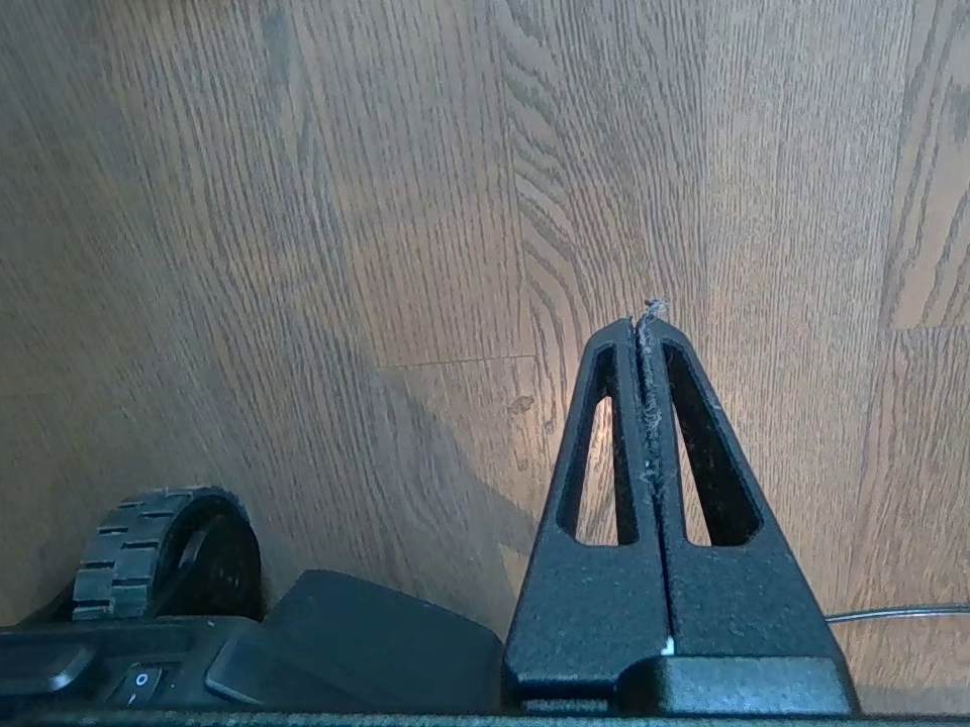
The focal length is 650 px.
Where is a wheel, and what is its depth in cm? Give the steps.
Location: (170, 556)
Edge pixels: (84, 554), (258, 551)
Size in the image = √((258 - 84)² + (554 - 551)²) = 174 px
Actual size ≈ 12.3 cm
Depth = focal length × actual size / size in the image = 650 × 12.3 / 174 = 45.9 cm
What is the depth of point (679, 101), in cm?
40.8
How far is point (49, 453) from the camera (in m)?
0.525
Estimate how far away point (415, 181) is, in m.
0.433
